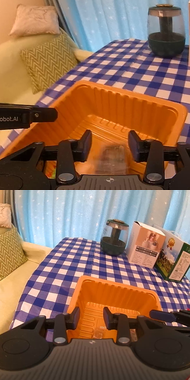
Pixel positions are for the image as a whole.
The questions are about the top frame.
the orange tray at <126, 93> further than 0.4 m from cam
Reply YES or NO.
NO
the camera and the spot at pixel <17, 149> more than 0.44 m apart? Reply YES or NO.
NO
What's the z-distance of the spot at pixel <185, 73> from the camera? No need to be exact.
0.34 m
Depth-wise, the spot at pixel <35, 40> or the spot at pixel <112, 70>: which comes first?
The spot at pixel <112, 70>
